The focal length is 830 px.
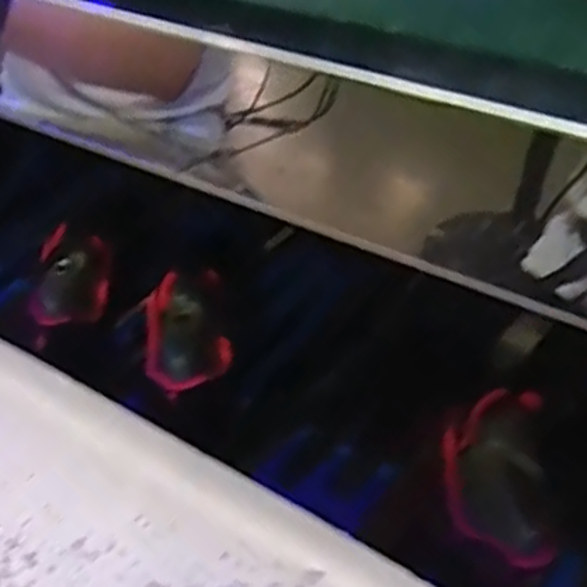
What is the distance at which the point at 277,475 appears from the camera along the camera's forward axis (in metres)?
0.670

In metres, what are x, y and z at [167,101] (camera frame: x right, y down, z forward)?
(-0.162, -0.247, 1.056)

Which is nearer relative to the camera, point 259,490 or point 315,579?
point 315,579

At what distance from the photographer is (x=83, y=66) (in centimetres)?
97.7

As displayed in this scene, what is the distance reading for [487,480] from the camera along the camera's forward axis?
1.765 ft

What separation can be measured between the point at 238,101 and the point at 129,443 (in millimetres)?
631

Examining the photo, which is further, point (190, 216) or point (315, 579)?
point (190, 216)

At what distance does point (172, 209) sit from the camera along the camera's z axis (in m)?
0.849

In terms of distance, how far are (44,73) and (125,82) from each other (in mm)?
106

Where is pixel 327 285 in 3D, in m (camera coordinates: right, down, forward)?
(0.034, -0.008, 0.829)

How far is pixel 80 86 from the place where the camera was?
99.9 cm

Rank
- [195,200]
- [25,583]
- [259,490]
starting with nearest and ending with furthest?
[25,583]
[259,490]
[195,200]

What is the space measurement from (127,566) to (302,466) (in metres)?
0.184

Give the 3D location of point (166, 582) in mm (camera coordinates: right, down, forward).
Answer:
(-79, 180, 512)

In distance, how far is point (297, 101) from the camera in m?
1.162

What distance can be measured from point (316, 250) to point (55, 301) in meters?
0.274

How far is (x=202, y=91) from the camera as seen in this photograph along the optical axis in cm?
106.8

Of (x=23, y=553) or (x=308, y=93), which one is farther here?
(x=308, y=93)

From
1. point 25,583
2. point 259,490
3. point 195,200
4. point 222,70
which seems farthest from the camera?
point 222,70

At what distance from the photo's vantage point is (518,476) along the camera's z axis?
0.529m

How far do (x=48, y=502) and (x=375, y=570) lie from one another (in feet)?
0.733

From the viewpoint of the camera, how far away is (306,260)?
2.748 ft

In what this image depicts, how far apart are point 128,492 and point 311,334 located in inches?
12.42
